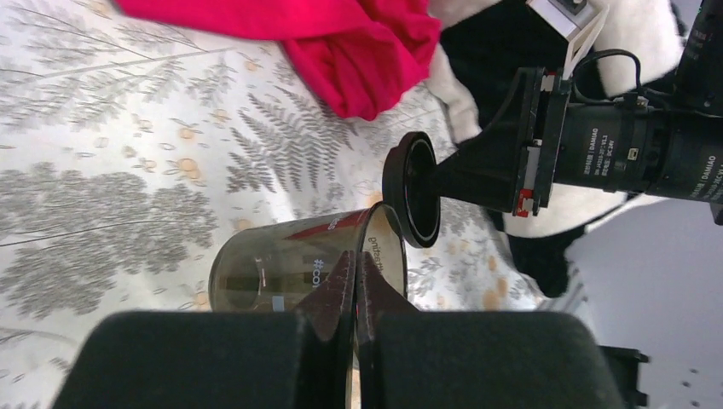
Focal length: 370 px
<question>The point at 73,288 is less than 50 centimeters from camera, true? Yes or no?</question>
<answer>yes</answer>
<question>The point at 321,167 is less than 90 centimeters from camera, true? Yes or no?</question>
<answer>yes</answer>
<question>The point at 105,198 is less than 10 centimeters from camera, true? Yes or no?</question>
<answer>no</answer>
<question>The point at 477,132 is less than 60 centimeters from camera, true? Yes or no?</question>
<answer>yes</answer>
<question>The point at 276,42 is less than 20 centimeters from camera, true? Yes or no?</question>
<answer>no</answer>
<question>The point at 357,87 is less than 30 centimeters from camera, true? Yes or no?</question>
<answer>no</answer>
